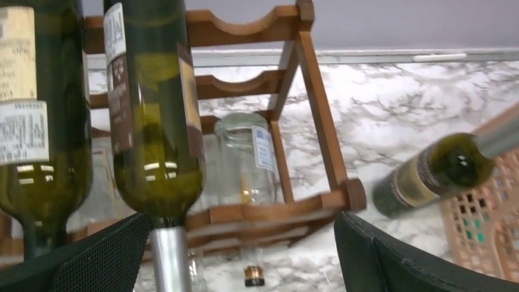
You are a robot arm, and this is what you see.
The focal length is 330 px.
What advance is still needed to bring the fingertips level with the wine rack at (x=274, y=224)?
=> About 81mm.
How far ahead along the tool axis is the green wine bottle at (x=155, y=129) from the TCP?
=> About 109mm.
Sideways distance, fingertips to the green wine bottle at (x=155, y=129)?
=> 69mm to the left.
